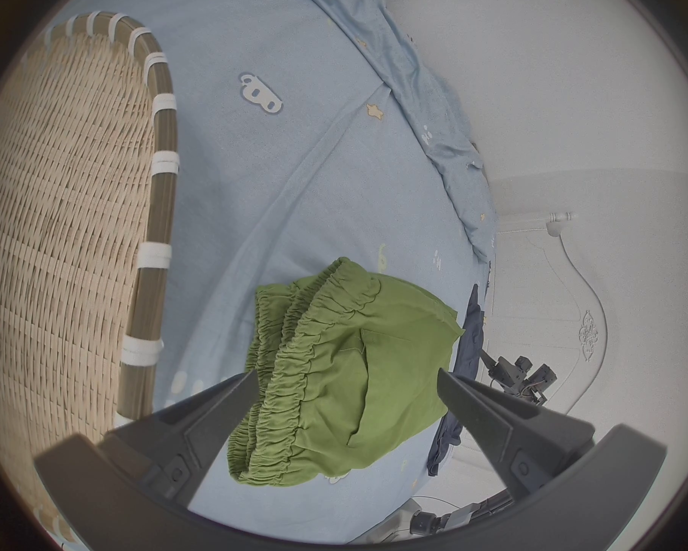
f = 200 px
Q: Q: distance between the point at [328, 214] and the point at [393, 257]? Report lengths in millimetres.
A: 121mm.
Q: From this vantage point, how far off is the point at [327, 315]? Report lengths in millimetres.
A: 118mm.
Q: How far back from the lens is the point at [393, 257]? Report lengths in millimetres.
A: 272mm.
Q: Estimate the camera's range to the point at [305, 370]. Report lengths in millimetres.
A: 128mm.
Q: Is it the point at [328, 214] or the point at [234, 195] that's farther from the camera?
A: The point at [328, 214].
